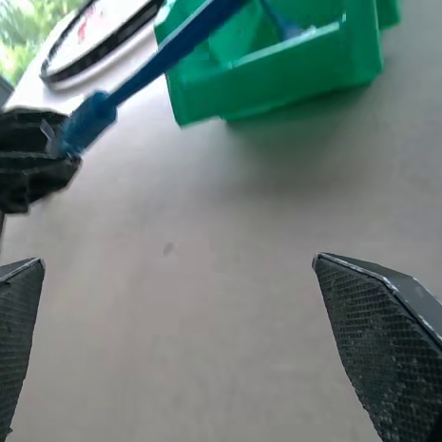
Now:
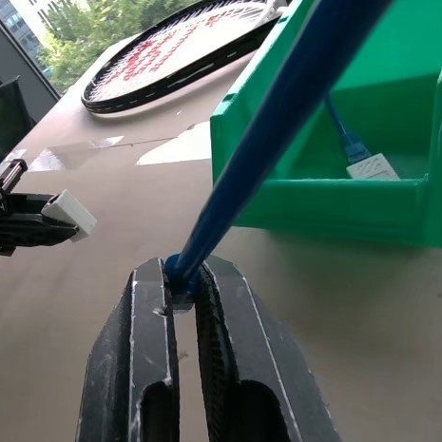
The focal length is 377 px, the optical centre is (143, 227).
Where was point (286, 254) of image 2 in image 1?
[247, 139]
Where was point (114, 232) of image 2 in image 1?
[92, 175]
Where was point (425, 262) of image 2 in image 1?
[363, 105]
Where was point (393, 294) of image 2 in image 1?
[340, 138]
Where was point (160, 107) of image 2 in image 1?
[114, 62]
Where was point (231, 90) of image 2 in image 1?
[169, 1]
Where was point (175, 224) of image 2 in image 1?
[145, 150]
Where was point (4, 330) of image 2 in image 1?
hidden
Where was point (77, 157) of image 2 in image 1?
hidden
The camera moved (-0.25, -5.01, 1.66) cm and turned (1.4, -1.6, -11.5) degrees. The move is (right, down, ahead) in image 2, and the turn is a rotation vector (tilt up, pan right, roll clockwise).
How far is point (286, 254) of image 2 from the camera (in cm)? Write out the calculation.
Match in image 1: (247, 139)
Lens distortion: small
Without the rotation = (247, 139) rotated by (-1.4, 1.6, 11.5) degrees = (272, 171)
Shift in y = 171 - 254 = -83 px
Pixels from centre = 171 - 227 = -56 px
Depth = (focal length · move down - pixels from centre · move ahead) / shift = (377 · (-5.01) - (-56) · 1.66) / (-83) = (-1888.77 - (-92.96)) / (-83) = -1795.81 / (-83) = 21.6 cm
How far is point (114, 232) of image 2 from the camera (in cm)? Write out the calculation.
Match in image 1: (92, 175)
Lens distortion: small
Without the rotation = (92, 175) rotated by (-1.4, 1.6, 11.5) degrees = (113, 176)
Shift in y = 176 - 232 = -56 px
Pixels from centre = 176 - 227 = -51 px
Depth = (focal length · move down - pixels from centre · move ahead) / shift = (377 · (-5.01) - (-51) · 1.66) / (-56) = (-1888.77 - (-84.66)) / (-56) = -1804.11 / (-56) = 32.2 cm
